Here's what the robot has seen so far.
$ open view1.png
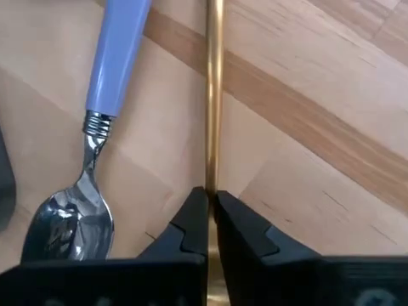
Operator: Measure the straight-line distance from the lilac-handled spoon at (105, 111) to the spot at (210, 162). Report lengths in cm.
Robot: 4.3 cm
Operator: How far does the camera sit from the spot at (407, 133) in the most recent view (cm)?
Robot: 10.4 cm
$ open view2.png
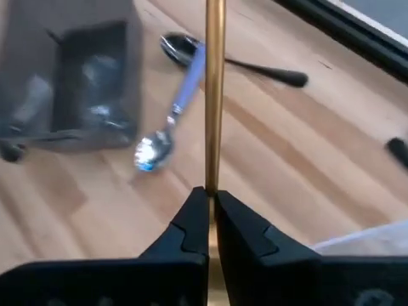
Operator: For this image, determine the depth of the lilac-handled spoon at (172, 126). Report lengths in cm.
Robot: 31.4 cm
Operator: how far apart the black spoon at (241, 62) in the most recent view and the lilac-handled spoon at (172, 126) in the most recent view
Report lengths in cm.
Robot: 11.0 cm
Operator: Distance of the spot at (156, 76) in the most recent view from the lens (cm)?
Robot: 33.6 cm
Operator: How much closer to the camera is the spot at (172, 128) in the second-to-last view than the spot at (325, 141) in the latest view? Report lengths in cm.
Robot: 17.7 cm
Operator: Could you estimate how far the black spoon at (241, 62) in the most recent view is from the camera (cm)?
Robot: 32.2 cm
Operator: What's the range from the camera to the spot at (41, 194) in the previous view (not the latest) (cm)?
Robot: 11.5 cm
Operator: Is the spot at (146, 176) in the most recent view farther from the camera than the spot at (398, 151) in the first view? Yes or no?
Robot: yes
